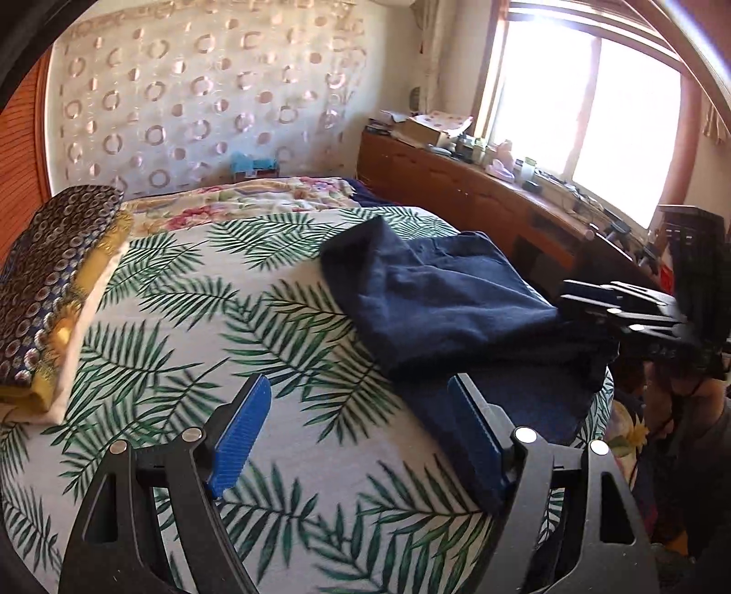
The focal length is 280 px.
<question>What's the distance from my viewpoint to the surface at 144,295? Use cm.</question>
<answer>Around 23.6 cm.</answer>
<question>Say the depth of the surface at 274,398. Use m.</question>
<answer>Around 0.190 m.</answer>
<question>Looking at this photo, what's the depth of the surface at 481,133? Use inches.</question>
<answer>Around 62.5 in.</answer>
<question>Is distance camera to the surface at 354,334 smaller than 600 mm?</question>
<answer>Yep.</answer>
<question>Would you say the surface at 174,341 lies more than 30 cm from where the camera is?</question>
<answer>Nope.</answer>
